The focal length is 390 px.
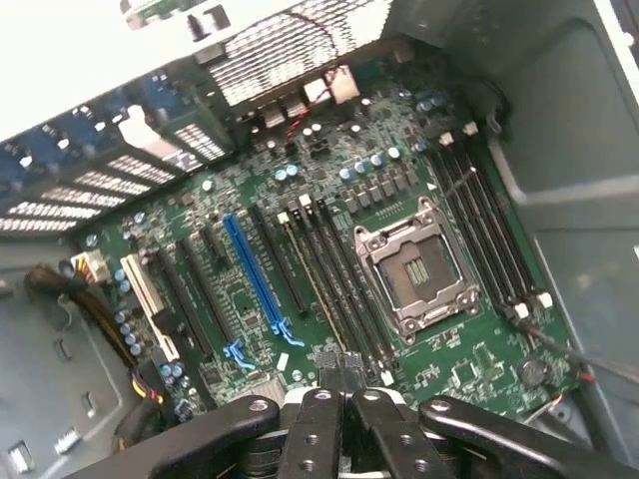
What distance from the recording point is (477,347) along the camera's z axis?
12.46 inches

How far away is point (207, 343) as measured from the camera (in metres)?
0.306

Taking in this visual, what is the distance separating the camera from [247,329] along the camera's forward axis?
1.025ft

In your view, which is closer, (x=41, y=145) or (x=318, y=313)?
(x=41, y=145)

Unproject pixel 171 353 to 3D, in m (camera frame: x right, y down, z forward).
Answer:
(-0.112, 0.083, 0.298)

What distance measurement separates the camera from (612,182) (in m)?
0.211

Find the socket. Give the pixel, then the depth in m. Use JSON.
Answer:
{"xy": [411, 270], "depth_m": 0.312}

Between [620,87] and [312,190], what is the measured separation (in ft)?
0.644

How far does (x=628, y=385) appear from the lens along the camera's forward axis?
0.914ft

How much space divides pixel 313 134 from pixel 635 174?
20.2 centimetres

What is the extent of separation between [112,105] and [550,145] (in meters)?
0.257

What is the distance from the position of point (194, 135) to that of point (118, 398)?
0.647 ft

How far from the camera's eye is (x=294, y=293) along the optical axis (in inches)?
11.96

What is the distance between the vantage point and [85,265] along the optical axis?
281mm

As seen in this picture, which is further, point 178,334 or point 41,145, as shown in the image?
point 178,334

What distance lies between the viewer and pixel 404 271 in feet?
1.018

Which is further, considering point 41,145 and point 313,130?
point 313,130

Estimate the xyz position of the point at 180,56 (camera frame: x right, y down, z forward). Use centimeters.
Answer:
(-5.5, -7.6, 15.6)
